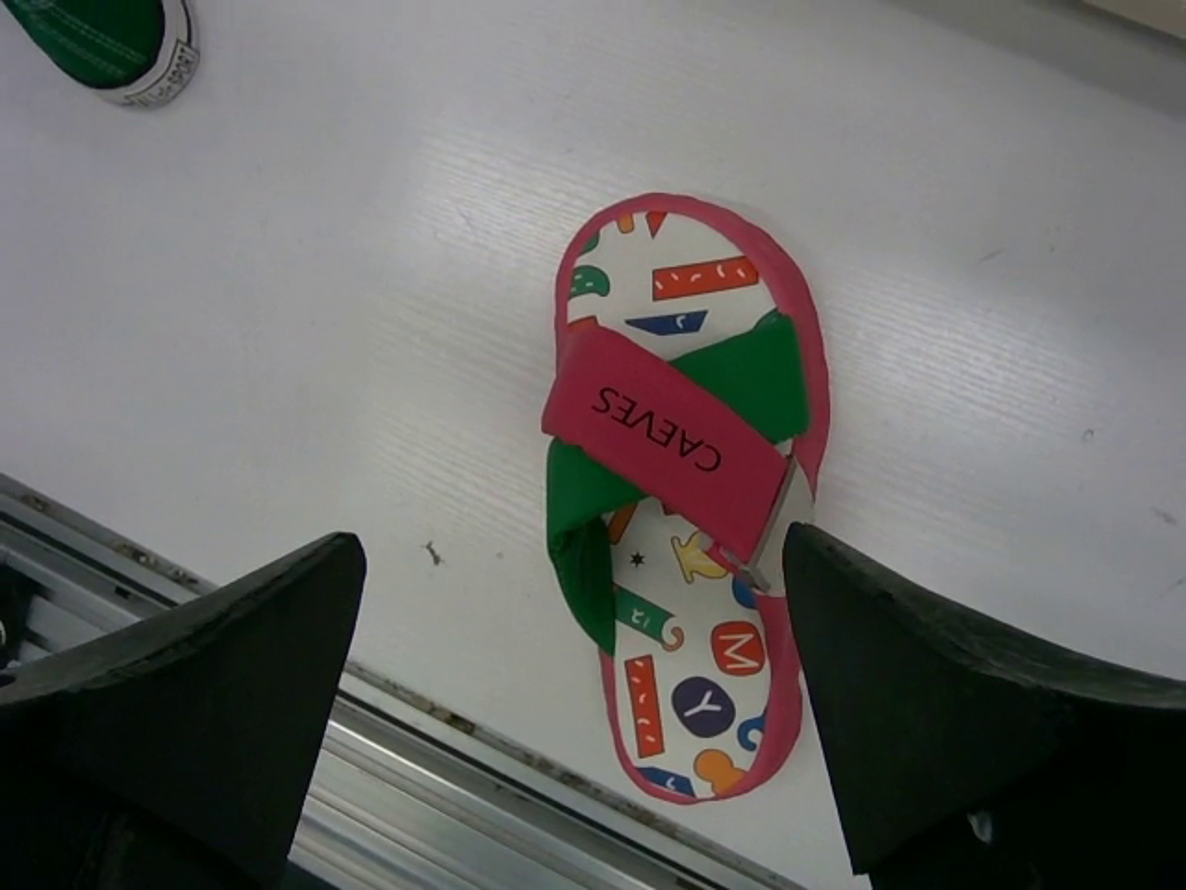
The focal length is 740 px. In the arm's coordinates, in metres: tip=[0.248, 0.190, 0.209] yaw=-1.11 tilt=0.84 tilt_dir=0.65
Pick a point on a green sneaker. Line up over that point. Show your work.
Green sneaker: pixel (130, 50)
Where the gripper would land: (641, 493)
Offset right in the image ~ -0.239 m
Offset up in the image ~ 0.195 m
Image right, in the arm's axes = (cos(yaw), sin(yaw)) = (cos(-1.11), sin(-1.11)) = (0.445, -0.896)
Image up, in the arm's axes = (-sin(yaw), cos(yaw)) = (0.896, 0.445)
Move = offset right * image right + offset up * image up = -0.239 * (0.445, -0.896) + 0.195 * (0.896, 0.445) = (0.068, 0.301) m
Target = tip + move = (0.248, 0.190) + (0.068, 0.301) = (0.316, 0.491) m
Length of the move = sqrt(0.068**2 + 0.301**2) = 0.309 m
Lined up already (within 0.02 m)? 0.309 >= 0.02, so no
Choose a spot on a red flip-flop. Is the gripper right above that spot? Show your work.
Red flip-flop: pixel (686, 416)
Where the gripper would land: (641, 493)
Offset right in the image ~ 0.015 m
Offset up in the image ~ 0.025 m
Image right, in the arm's axes = (cos(yaw), sin(yaw)) = (cos(-1.11), sin(-1.11)) = (0.445, -0.896)
Image up, in the arm's axes = (-sin(yaw), cos(yaw)) = (0.896, 0.445)
Move = offset right * image right + offset up * image up = 0.015 * (0.445, -0.896) + 0.025 * (0.896, 0.445) = (0.029, -0.002) m
Target = tip + move = (0.248, 0.190) + (0.029, -0.002) = (0.277, 0.188) m
Length of the move = sqrt(0.029**2 + (-0.002)**2) = 0.029 m
Lined up (within 0.02 m)? 0.029 >= 0.02, so no
